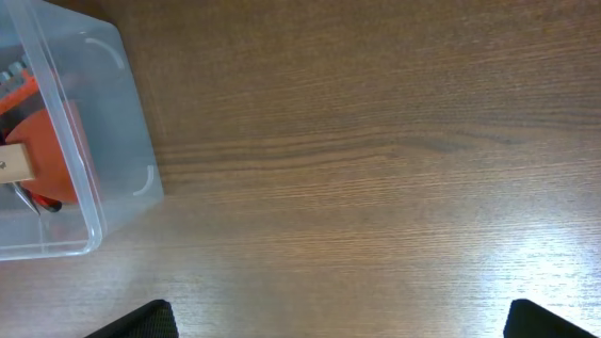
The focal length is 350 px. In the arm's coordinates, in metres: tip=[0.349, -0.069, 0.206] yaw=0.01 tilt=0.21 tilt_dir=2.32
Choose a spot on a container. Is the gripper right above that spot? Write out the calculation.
Container: at (67, 43)
Spot straight below the gripper: (373, 165)
Error right in the image ≈ -0.215 m
Error up in the image ≈ 0.095 m
Image right, in the arm's axes = (cos(yaw), sin(yaw)) = (cos(0.01), sin(0.01)) = (1.000, 0.010)
Image up, in the arm's axes = (-sin(yaw), cos(yaw)) = (-0.010, 1.000)
Move = error right × image right + error up × image up = -0.215 × (1.000, 0.010) + 0.095 × (-0.010, 1.000) = (-0.216, 0.093) m
Goal = tip + move = (0.349, -0.069) + (-0.216, 0.093) = (0.133, 0.024) m
Distance to move = √((-0.216)² + 0.093²) = 0.235 m
Lined up (within 0.02 m)? 0.235 ≥ 0.02, so no
